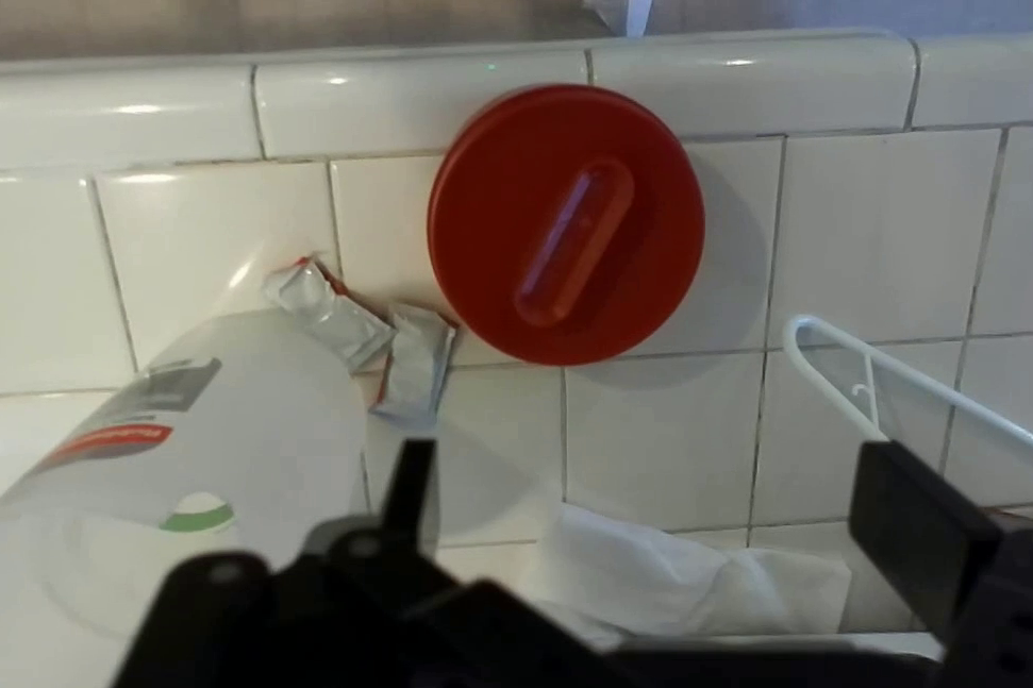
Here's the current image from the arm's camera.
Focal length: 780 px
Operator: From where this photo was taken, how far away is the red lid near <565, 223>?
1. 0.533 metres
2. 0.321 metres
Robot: 2.
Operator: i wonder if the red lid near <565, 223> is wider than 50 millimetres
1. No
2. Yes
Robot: 2.
